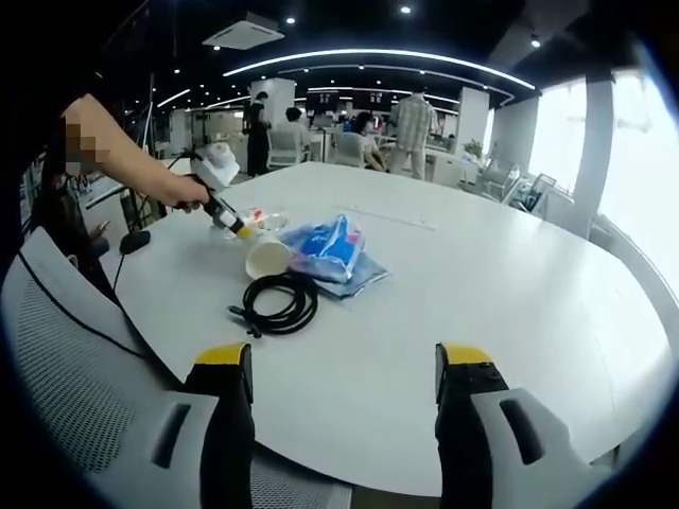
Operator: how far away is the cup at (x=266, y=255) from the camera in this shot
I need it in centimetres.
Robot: Estimated at 34.3 centimetres.
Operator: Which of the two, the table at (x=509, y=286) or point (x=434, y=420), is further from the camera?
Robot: My answer is the table at (x=509, y=286).
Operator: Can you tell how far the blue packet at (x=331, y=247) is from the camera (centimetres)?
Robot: It's 35.3 centimetres away.
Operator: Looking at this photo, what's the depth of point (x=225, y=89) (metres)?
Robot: The camera is 4.334 metres from point (x=225, y=89).
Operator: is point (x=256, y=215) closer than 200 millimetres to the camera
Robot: nope
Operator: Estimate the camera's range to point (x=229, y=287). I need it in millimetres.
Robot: Approximately 324 millimetres.
